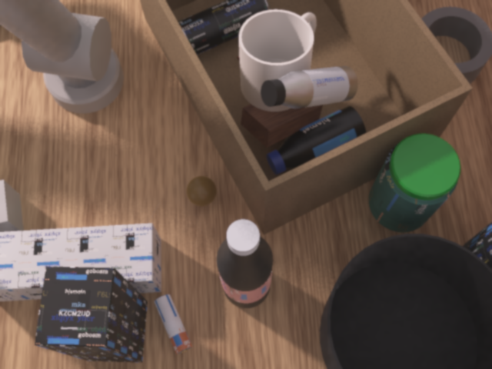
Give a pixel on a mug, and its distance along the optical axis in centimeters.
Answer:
[274,46], 79.1 centimeters

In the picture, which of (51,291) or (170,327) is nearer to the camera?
(51,291)

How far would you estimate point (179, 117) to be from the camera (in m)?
0.854

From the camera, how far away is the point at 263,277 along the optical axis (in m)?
0.628

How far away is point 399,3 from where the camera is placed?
0.718 meters

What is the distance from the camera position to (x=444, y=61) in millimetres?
684

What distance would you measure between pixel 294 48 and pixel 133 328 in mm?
400

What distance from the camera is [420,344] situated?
736mm

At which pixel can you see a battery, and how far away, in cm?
(173,324), 73.3 cm

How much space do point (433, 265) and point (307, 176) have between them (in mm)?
216

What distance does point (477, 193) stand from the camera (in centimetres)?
80.7

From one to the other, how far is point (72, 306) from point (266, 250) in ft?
0.646

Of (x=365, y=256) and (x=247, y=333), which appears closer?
(x=365, y=256)

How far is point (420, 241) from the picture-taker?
0.684 m

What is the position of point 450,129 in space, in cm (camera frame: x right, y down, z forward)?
(28.4, -7.6, 84.0)

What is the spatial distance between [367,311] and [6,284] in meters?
0.434

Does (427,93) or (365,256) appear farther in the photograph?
(427,93)

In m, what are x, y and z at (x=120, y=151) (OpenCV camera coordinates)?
(-0.174, -0.045, 0.836)

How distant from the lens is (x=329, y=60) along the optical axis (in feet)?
2.883
